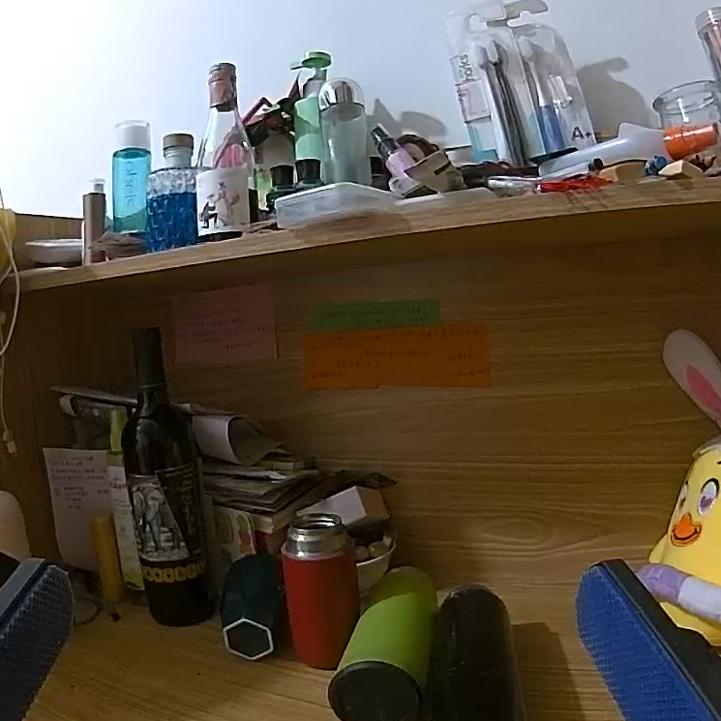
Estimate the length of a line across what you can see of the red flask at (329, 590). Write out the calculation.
Real size ≈ 6.1 cm
Edges: (285, 595), (359, 587)
Size in the image = √((359 - 285)² + (595 - 587)²) = 74 px
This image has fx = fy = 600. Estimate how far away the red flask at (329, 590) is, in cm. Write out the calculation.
Depth = focal length × real size / size in the image = 600 × 6.1 / 74 = 49.5 cm
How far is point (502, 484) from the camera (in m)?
0.597
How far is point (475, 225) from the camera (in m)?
0.365
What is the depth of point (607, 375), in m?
0.534
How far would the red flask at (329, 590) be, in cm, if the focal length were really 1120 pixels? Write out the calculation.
Depth = focal length × real size / size in the image = 1120 × 6.1 / 74 = 92.3 cm
